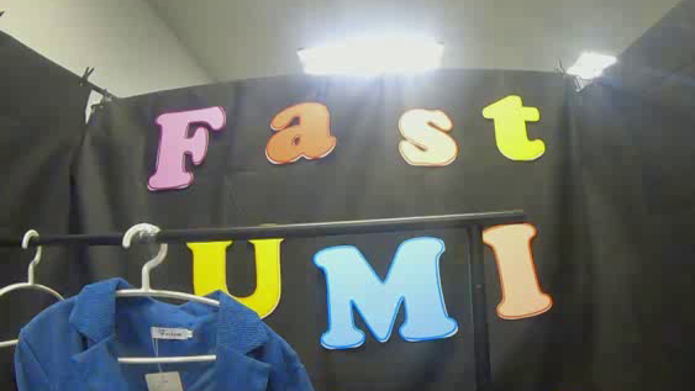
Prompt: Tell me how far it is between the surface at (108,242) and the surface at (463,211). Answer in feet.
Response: I'd say 3.0 ft.

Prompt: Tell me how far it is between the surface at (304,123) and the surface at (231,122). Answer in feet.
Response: I'd say 0.9 ft.

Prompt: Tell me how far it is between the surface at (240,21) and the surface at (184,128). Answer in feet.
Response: I'd say 6.5 ft.

